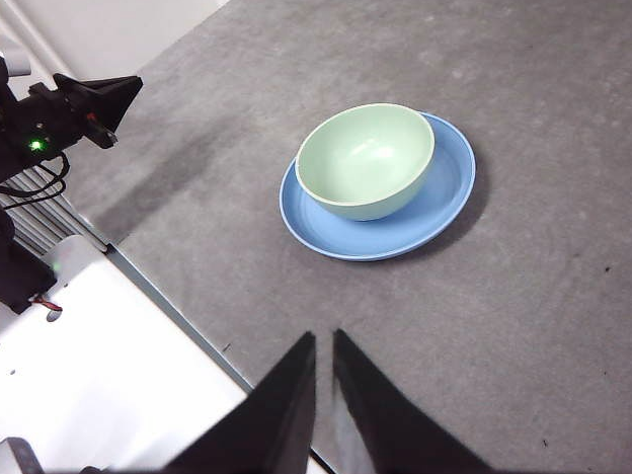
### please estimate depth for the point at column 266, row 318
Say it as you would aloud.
four hundred twenty-five millimetres

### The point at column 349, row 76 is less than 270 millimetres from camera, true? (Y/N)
N

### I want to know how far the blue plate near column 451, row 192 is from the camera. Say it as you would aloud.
four hundred thirty-nine millimetres

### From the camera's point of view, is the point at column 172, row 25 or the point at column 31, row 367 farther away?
the point at column 172, row 25

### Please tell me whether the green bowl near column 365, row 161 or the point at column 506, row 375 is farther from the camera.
the green bowl near column 365, row 161

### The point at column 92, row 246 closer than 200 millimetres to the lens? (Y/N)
N

